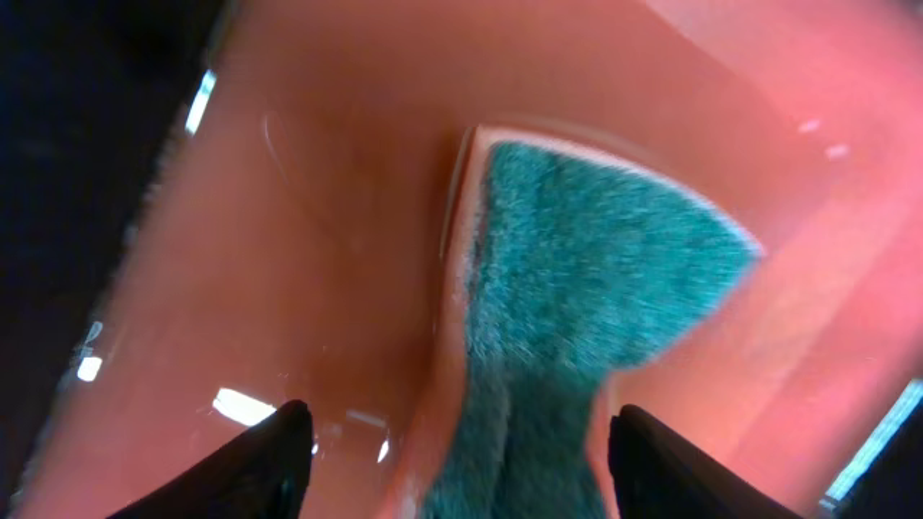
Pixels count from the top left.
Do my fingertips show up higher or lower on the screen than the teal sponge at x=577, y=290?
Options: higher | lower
lower
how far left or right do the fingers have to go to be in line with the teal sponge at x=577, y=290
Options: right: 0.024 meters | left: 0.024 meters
right: 0.024 meters
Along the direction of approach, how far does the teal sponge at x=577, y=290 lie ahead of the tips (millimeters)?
13 millimeters
